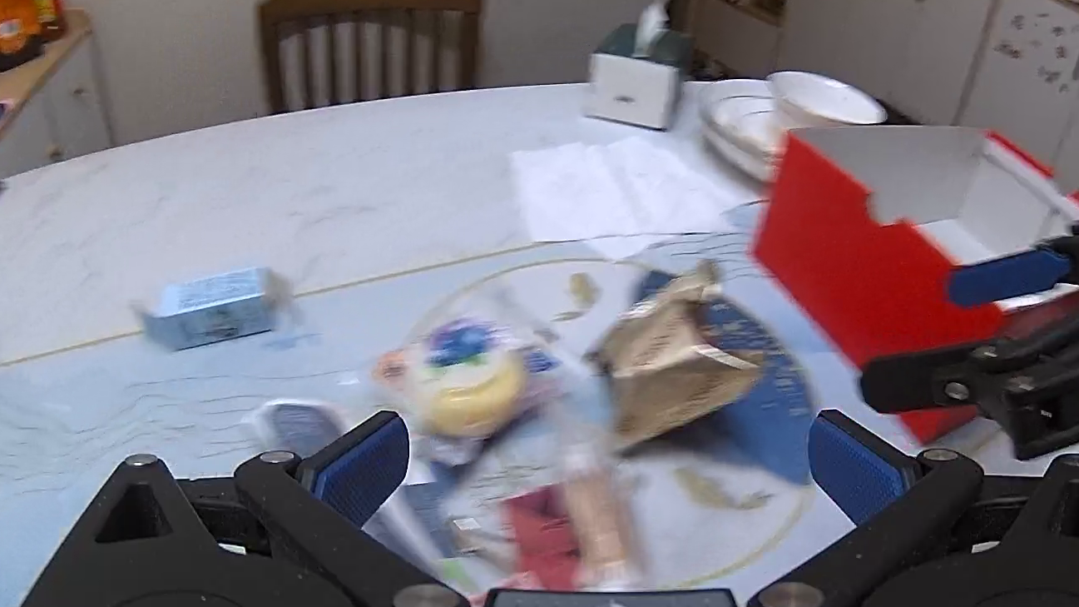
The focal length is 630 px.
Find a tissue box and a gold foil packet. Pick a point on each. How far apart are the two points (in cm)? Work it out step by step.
Tissue box: at (632, 90), depth ~ 62.1 cm
Gold foil packet: at (660, 360), depth ~ 30.5 cm
Difference in the image plane ~ 22.7 cm
Depth difference = 62.1 - 30.5 = 31.6 cm
Straight-line distance = sqrt(difference in the image plane**2 + depth difference**2) = sqrt(22.7**2 + 31.6**2) = 38.9 cm
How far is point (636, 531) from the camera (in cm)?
27.8
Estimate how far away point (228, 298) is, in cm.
32.0
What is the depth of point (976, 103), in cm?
185.7
